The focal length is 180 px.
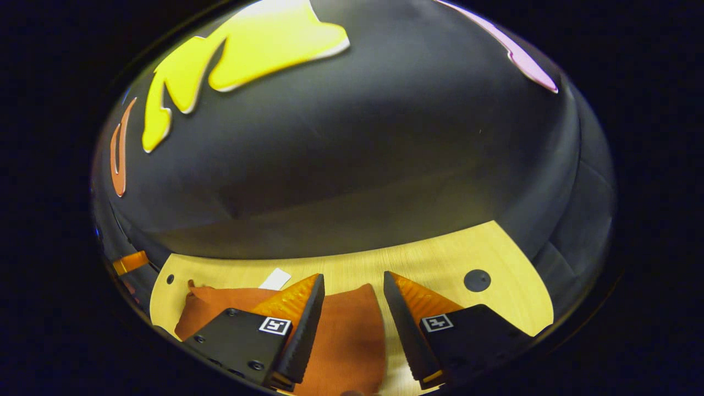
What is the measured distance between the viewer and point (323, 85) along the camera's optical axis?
14.4 cm

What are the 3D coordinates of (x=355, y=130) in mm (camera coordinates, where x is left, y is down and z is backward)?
(-3, -91, -181)

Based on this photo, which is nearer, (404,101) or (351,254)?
(404,101)

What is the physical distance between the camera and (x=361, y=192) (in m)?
0.25

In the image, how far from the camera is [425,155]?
21.1cm

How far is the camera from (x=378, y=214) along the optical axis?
0.28 m

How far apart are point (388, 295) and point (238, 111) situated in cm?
26.8

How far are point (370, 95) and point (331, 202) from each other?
0.559 ft

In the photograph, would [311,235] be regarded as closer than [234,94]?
No

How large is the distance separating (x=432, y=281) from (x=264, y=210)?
315 millimetres

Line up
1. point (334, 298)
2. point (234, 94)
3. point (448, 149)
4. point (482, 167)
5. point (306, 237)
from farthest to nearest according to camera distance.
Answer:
point (306, 237), point (334, 298), point (482, 167), point (448, 149), point (234, 94)

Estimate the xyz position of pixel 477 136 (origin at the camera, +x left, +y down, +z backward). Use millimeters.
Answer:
(-179, -108, -189)

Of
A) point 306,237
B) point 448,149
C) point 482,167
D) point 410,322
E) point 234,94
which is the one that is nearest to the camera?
point 410,322

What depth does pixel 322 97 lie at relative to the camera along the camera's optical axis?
15.2 cm

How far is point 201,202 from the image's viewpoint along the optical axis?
0.736ft

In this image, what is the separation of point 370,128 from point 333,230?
0.20m

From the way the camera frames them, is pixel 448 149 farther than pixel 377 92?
Yes

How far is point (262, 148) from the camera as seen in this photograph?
0.18 meters

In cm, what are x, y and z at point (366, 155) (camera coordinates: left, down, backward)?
(-1.6, -6.4, -20.5)

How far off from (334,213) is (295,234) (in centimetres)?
9.4

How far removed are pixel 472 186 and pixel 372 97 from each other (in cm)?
23.3

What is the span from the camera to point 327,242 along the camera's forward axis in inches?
12.98

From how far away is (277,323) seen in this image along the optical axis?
0.06 metres
